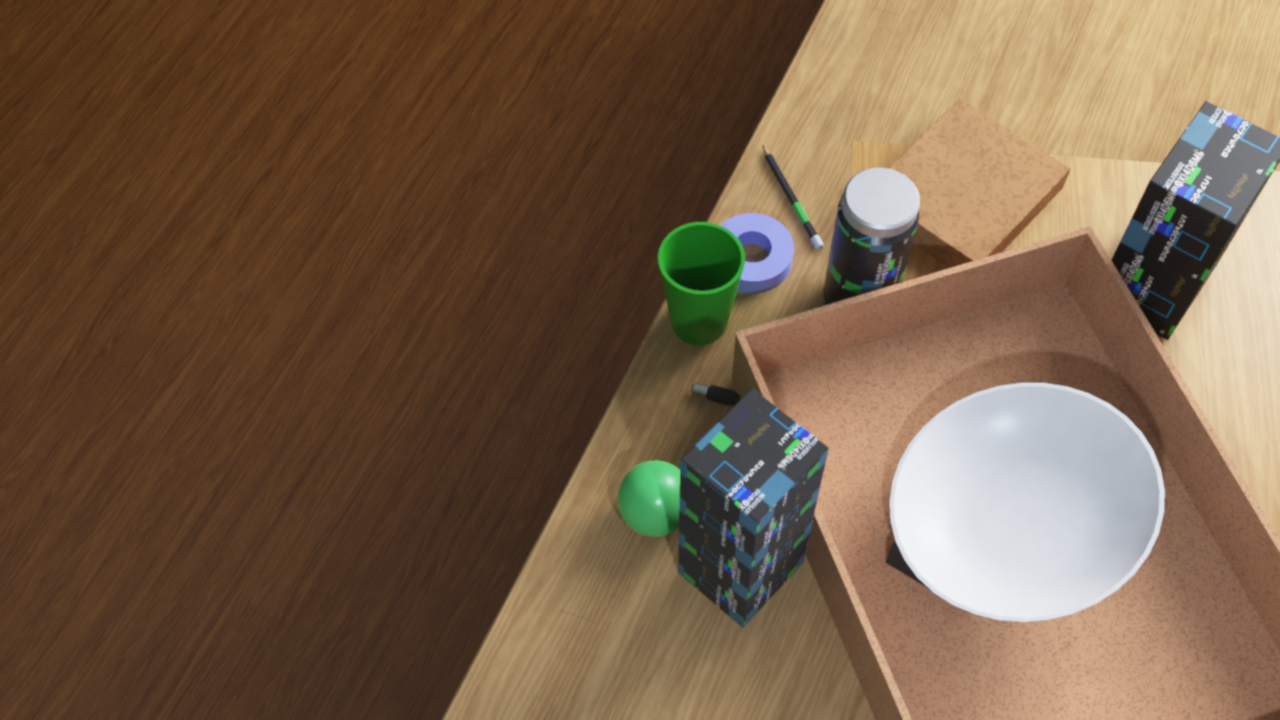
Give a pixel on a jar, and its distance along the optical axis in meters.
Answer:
[871,234], 1.059 meters

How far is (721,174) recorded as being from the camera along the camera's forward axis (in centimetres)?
218.3

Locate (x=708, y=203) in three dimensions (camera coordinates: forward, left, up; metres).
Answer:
(2.156, -0.104, 0.237)

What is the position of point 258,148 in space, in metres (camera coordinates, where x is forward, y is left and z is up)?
(2.222, 0.594, 0.329)

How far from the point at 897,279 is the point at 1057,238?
0.132 m

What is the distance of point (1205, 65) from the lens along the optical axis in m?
1.309

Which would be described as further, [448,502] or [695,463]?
[448,502]

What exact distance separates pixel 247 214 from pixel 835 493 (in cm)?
133.6

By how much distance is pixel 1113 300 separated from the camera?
3.670 feet

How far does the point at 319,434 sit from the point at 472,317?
275mm

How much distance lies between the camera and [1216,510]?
105.9 centimetres

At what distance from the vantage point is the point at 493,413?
1983 mm

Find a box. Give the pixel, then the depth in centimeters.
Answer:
(1193,212), 104.0 centimeters

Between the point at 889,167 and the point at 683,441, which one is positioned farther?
the point at 889,167

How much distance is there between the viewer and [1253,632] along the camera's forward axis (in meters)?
1.038

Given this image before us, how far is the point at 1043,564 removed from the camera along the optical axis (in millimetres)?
1009

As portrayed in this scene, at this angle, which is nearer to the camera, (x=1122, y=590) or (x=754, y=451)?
(x=754, y=451)

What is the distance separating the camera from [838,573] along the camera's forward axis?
993 mm

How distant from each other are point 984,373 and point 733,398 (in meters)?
0.205
